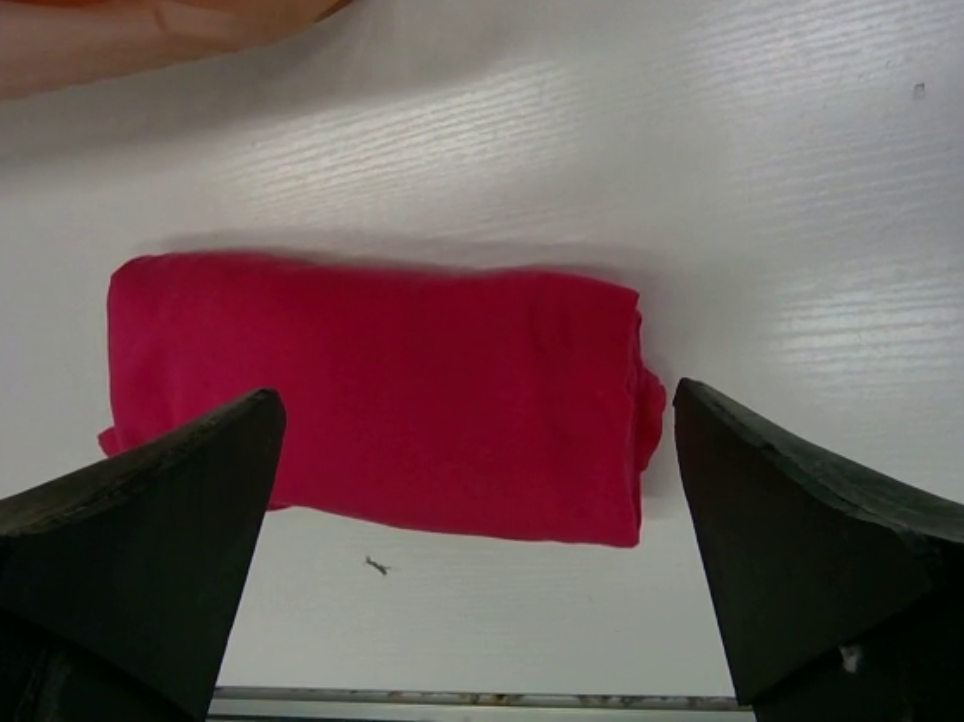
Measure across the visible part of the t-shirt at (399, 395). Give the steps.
Physical size: about 22.5 cm
Edge pixels: (109, 375), (662, 414)
Size in the image = sqrt((662 - 109)^2 + (414 - 375)^2) = 554 px
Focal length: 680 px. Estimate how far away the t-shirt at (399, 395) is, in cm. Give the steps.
Depth = focal length * physical size / size in the image = 680 * 22.5 / 554 = 27.6 cm
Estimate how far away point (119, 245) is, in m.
0.309
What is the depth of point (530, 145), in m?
0.257
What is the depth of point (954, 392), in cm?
24.4
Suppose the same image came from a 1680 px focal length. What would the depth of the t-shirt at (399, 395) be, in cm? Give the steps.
Depth = focal length * physical size / size in the image = 1680 * 22.5 / 554 = 68.2 cm
